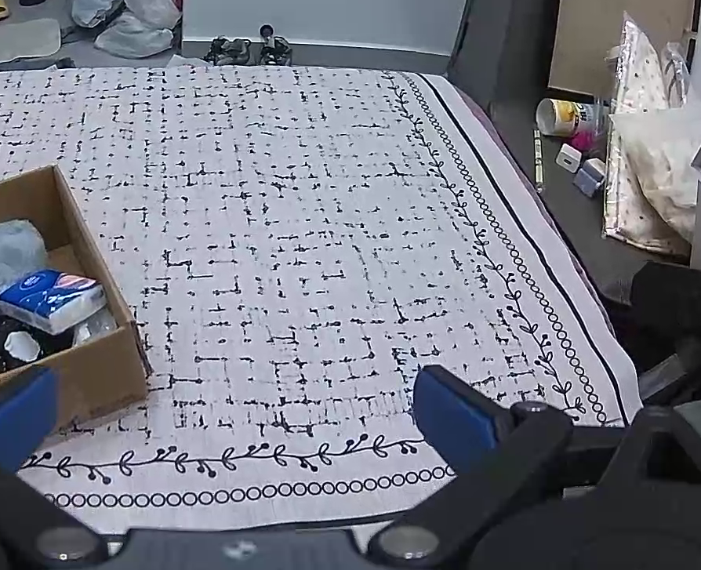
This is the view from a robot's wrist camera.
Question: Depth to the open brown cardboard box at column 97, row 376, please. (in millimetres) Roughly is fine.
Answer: 361 millimetres

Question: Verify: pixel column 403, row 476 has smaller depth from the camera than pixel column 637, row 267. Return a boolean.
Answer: True

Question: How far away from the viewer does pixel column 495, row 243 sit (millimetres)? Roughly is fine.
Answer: 643 millimetres

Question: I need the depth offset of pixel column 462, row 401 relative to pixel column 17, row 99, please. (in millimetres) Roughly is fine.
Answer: -559 millimetres

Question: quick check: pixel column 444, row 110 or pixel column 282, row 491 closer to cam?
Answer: Pixel column 282, row 491

